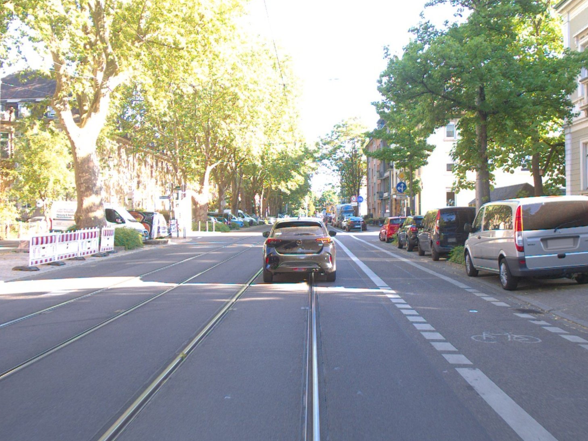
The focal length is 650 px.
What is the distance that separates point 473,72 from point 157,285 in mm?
10560

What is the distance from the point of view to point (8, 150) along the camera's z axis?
1916 inches

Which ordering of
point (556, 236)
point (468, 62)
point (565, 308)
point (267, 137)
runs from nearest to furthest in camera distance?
1. point (565, 308)
2. point (556, 236)
3. point (468, 62)
4. point (267, 137)

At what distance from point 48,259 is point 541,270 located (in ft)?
54.0

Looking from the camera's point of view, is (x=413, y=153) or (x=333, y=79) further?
(x=413, y=153)

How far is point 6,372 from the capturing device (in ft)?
22.1

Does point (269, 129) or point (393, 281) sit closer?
point (393, 281)

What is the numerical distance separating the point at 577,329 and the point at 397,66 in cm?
1036

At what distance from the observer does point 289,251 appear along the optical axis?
14.3 meters

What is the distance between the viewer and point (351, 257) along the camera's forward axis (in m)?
23.5

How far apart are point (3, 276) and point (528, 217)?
48.4 ft

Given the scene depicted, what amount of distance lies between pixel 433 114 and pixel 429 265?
4593mm

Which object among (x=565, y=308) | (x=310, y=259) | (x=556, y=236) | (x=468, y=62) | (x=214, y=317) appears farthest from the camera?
(x=468, y=62)

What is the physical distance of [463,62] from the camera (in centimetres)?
1703

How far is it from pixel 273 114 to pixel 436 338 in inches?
2271

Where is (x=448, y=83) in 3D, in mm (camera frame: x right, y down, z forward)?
(4221, -3574, 17563)

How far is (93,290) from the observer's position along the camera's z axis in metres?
14.0

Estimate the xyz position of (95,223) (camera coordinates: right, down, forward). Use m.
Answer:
(-9.72, 0.12, 32.53)

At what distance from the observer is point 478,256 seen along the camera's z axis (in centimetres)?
1619

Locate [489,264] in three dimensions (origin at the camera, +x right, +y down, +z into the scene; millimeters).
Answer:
(4665, 1001, 15288)

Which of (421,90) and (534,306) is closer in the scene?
(534,306)

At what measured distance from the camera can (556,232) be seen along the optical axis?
511 inches

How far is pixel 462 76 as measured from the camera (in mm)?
17599
